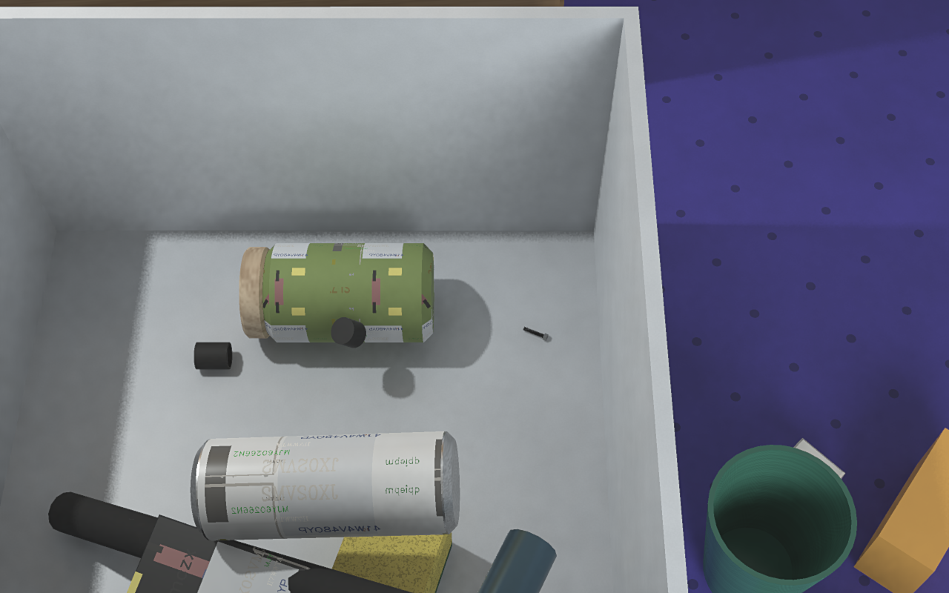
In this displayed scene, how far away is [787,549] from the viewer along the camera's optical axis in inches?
30.34

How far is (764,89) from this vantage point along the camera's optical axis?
962 mm

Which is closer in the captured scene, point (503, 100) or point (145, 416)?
point (503, 100)

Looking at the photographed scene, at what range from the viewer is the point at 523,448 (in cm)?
80.8

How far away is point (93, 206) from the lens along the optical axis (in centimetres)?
86.8

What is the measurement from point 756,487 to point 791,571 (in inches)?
2.63

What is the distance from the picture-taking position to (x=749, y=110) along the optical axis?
3.121ft

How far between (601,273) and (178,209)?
0.296m

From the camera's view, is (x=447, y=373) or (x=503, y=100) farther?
(x=447, y=373)

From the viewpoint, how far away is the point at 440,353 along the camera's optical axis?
33.20 inches

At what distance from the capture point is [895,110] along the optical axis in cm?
95.1

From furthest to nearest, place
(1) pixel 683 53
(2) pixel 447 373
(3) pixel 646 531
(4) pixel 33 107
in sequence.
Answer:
(1) pixel 683 53, (2) pixel 447 373, (4) pixel 33 107, (3) pixel 646 531

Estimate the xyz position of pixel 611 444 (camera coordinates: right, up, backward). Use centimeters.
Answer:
(8.4, -9.1, -77.2)

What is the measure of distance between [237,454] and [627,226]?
0.242m

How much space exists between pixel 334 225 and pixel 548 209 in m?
0.152

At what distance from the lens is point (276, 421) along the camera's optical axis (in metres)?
0.818

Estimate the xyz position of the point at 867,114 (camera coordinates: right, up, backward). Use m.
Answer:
(0.297, 0.138, -0.949)
